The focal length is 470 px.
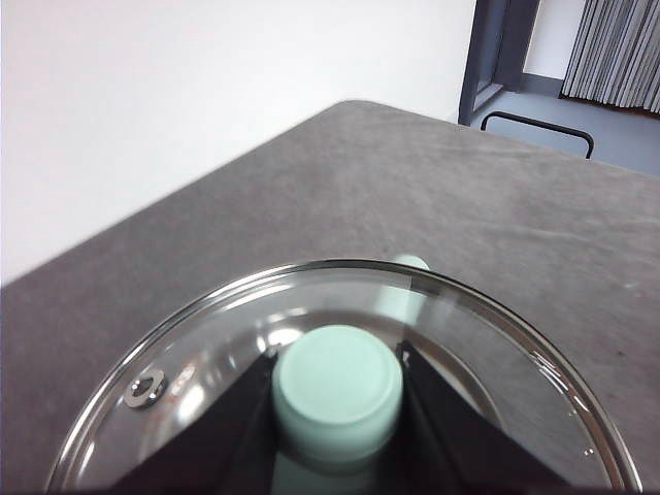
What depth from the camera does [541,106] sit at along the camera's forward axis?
2867mm

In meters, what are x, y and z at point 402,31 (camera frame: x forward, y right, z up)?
(0.963, 0.133, 0.444)

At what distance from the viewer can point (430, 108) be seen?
123.9cm

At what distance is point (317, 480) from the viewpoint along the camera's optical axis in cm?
10.4

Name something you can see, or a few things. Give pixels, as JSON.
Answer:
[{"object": "lid", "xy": [207, 396]}]

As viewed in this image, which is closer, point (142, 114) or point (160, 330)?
point (160, 330)

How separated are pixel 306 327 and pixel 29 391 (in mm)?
315

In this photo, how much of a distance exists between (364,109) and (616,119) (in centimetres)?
251.3

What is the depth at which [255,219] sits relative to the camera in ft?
1.878

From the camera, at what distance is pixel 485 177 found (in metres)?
0.659

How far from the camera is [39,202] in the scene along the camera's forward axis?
0.483 meters

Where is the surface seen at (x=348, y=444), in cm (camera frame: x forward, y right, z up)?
(9.8, 0.2, -4.1)

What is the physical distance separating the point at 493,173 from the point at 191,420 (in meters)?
0.593

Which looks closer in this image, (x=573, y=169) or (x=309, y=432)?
(x=309, y=432)

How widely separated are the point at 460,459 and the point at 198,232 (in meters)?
0.511

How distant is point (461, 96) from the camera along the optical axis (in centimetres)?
142.5

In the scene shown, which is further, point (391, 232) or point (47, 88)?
point (391, 232)

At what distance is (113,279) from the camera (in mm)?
483
